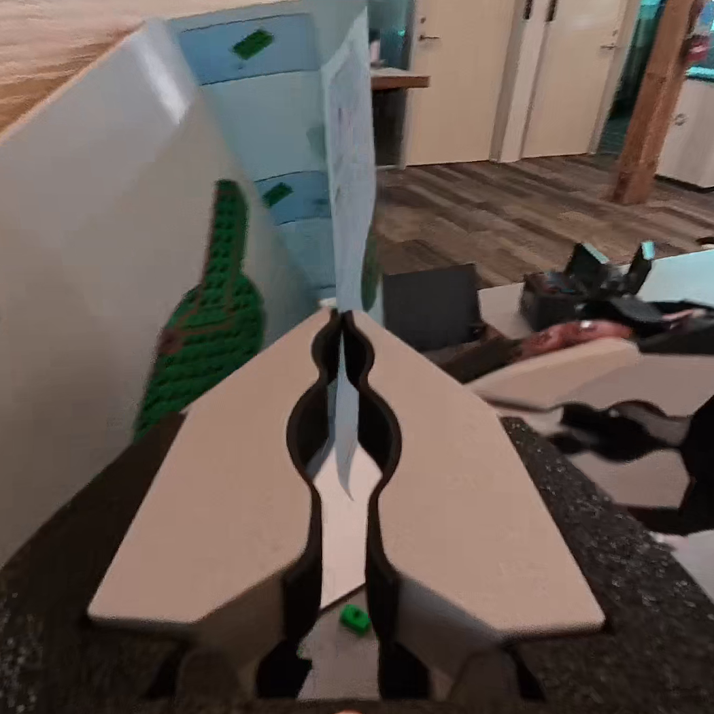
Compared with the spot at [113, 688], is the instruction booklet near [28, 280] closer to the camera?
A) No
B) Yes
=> A) No
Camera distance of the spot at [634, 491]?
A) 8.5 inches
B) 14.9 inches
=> A) 8.5 inches
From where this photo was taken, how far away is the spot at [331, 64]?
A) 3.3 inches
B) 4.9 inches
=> B) 4.9 inches
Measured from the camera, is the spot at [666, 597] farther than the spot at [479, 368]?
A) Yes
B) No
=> B) No
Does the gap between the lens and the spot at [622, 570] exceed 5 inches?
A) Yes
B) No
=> B) No
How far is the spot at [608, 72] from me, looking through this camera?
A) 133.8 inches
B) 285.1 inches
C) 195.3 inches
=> C) 195.3 inches
